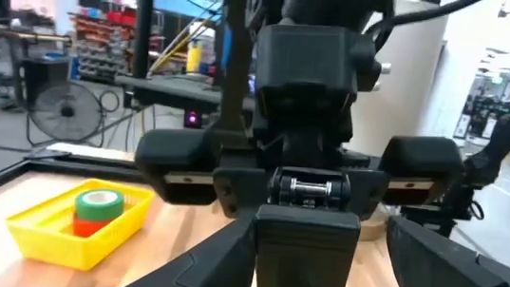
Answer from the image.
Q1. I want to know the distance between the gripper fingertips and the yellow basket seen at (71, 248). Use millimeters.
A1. Roughly 387 millimetres

